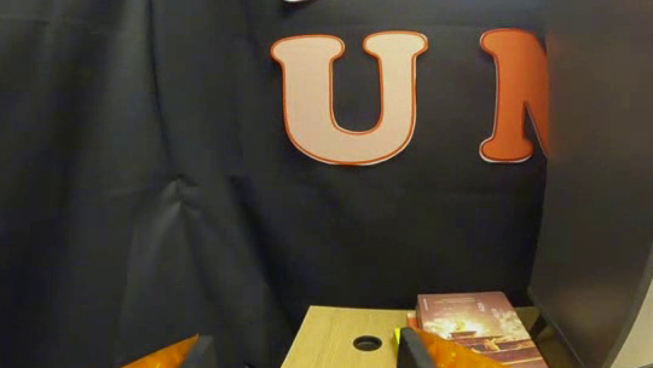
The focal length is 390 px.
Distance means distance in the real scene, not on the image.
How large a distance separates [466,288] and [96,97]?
0.91m

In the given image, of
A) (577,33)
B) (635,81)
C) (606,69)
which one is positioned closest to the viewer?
(635,81)

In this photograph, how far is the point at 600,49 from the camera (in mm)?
389

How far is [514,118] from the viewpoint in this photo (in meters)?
0.74

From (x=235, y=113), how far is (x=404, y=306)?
26.06 inches

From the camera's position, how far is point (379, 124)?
81.1 cm

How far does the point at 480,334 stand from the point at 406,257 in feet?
1.09

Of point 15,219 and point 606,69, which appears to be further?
point 15,219

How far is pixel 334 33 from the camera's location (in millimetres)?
784

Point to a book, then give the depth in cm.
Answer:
[477,328], 56.8 cm

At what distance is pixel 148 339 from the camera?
712mm

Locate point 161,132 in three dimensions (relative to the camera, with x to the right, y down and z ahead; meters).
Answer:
(-0.354, -0.123, 0.781)

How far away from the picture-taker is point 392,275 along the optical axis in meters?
0.88

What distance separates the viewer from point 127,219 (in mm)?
693

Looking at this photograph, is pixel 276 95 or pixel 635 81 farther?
pixel 276 95

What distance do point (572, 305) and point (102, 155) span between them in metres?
0.84

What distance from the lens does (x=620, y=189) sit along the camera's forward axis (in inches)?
14.70

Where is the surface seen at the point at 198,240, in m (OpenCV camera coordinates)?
(-0.292, 0.150, 0.860)
